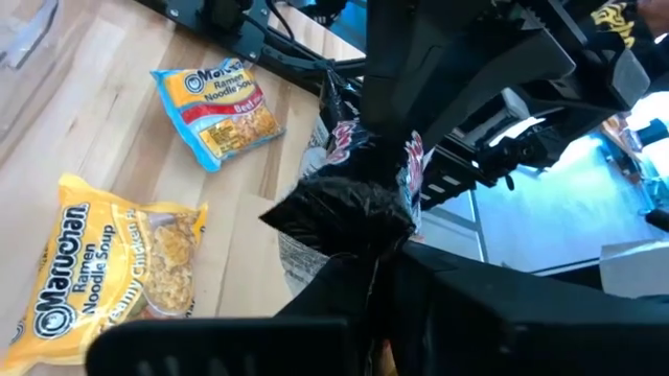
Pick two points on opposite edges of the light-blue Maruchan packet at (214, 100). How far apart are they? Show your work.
Real size: about 10.2 cm
Opposite edges: (196, 69), (243, 150)
Size in the image = sqrt((243 - 196)^2 + (150 - 69)^2) = 94 px
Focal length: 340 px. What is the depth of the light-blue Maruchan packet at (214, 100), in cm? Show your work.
Depth = focal length * real size / size in the image = 340 * 10.2 / 94 = 36.9 cm
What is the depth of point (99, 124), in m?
0.342
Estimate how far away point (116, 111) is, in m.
0.358
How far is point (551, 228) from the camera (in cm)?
278.2
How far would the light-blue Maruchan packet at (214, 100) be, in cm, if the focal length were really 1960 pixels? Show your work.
Depth = focal length * real size / size in the image = 1960 * 10.2 / 94 = 212.7 cm
